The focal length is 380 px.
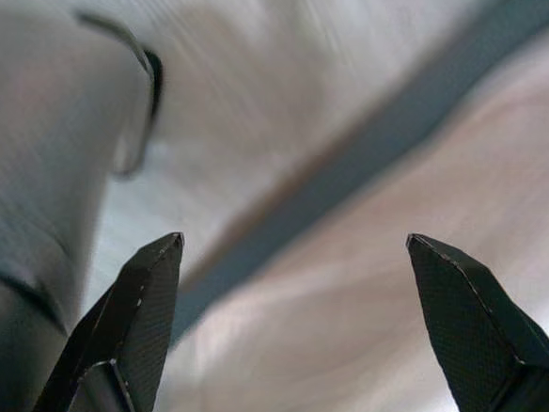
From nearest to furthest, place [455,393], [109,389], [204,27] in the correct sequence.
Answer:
[109,389]
[455,393]
[204,27]

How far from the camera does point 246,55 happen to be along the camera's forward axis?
476 millimetres

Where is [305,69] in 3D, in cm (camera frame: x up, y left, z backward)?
(17.7, -3.9, -48.8)

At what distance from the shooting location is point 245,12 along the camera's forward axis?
1.492 feet

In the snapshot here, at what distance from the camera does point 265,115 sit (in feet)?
1.674

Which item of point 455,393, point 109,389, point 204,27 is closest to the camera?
point 109,389

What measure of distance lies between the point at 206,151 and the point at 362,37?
0.252 metres

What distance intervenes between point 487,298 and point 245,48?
45.5cm

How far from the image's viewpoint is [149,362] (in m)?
0.079

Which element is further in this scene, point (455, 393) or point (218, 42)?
point (218, 42)

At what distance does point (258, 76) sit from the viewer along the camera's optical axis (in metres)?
0.489

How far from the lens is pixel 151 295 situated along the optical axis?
0.081 m

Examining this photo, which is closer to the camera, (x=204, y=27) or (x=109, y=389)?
(x=109, y=389)

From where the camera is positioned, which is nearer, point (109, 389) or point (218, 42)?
point (109, 389)

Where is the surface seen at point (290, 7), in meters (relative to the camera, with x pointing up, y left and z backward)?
(0.240, -0.019, -0.454)

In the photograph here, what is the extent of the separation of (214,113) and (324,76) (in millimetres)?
152

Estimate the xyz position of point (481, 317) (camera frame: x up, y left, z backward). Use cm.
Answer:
(-2.2, -4.2, -7.8)

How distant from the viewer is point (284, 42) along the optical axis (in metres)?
0.473

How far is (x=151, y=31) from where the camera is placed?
448 mm

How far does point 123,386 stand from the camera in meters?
0.067

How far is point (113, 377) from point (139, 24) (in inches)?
18.45

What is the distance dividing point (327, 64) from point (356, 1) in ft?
0.258

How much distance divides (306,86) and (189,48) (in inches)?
6.15
